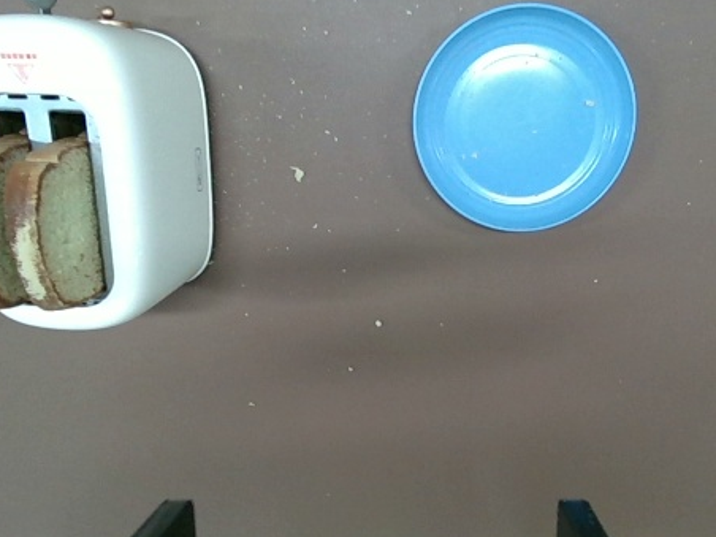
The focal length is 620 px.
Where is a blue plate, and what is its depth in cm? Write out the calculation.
Location: (526, 100)
Opposite edges: (525, 5), (525, 230)
Size in the image = 230 - 5 = 225 px
Real size: about 19.6 cm
Depth = focal length * real size / size in the image = 620 * 19.6 / 225 = 54.0 cm
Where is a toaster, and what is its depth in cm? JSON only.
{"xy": [51, 76], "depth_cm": 40.4}
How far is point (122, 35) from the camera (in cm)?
44.0
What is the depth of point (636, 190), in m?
0.587
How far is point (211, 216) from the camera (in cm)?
57.6
